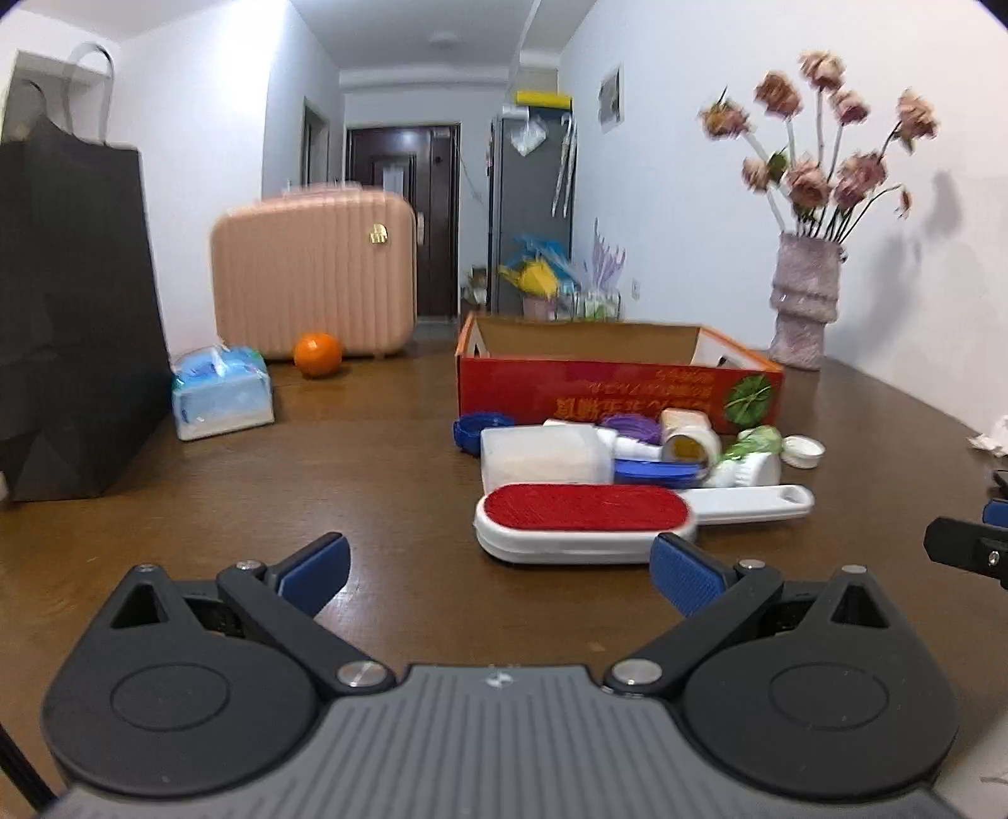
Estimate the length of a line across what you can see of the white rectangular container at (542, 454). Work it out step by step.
Real size: about 8.7 cm
Opposite edges: (481, 461), (610, 450)
Size in pixels = sqrt((610 - 481)^2 + (461 - 450)^2) = 129 px
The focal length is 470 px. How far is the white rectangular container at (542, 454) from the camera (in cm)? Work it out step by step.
Distance from the camera = focal length * real size / size in pixels = 470 * 8.7 / 129 = 31.7 cm
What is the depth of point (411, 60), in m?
3.40
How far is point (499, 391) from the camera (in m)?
0.41
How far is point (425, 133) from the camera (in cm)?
409.0
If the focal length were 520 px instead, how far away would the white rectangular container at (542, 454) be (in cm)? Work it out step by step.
Distance from the camera = focal length * real size / size in pixels = 520 * 8.7 / 129 = 35.1 cm
